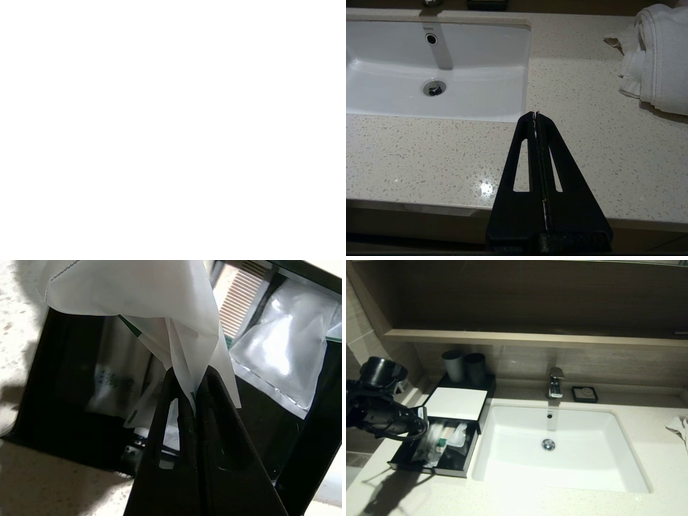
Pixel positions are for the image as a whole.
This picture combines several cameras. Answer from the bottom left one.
What distance separates pixel (124, 376) from the camera (cm)? Leave out the unit.
20.4
Could you estimate how far pixel (284, 309) is from the camera (cm)? Leave out the unit.
20.5
Please compute the straight-line distance between pixel (53, 410) and pixel (8, 313). I need it in cm. Leave out the unit.
7.3
Please report the distance between the lens and pixel (27, 333). I need it in cm. Leave out the unit.
21.6
